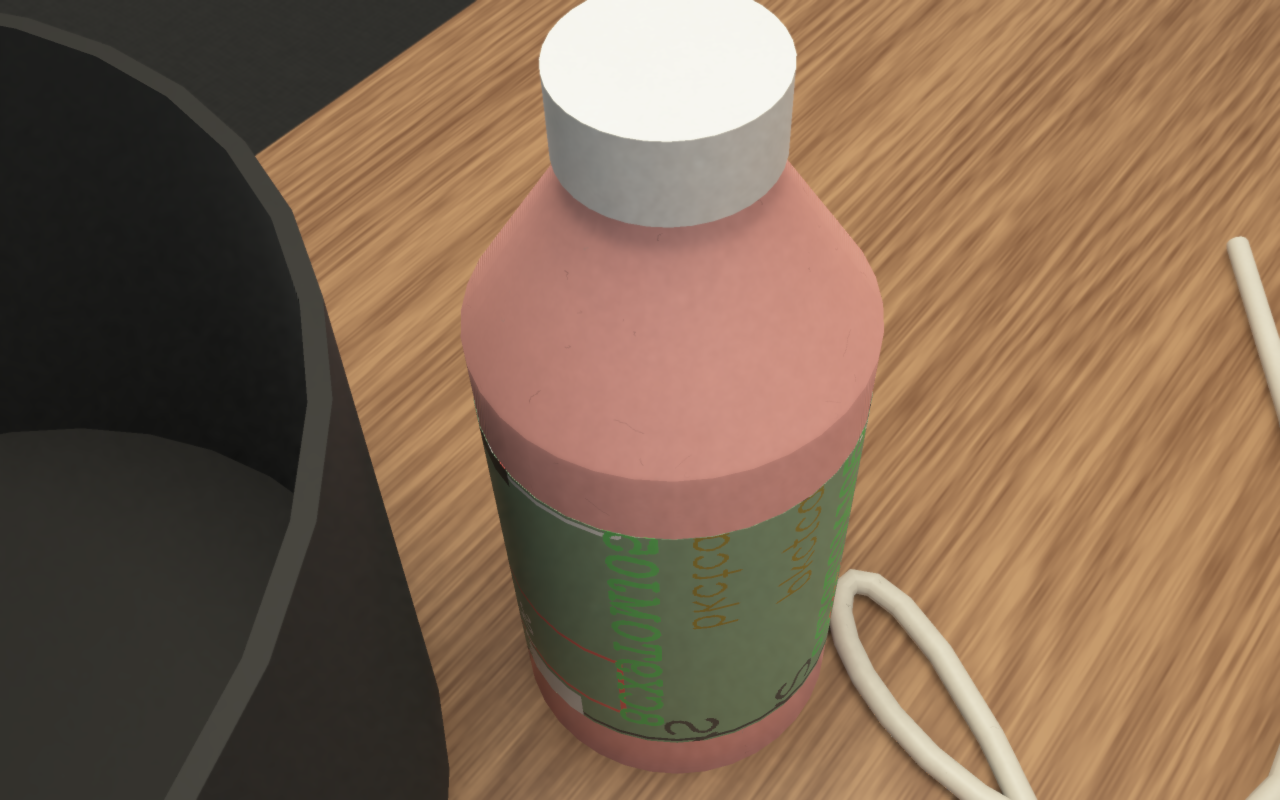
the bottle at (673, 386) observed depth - 16 cm
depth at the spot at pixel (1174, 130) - 35 cm
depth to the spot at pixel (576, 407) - 16 cm
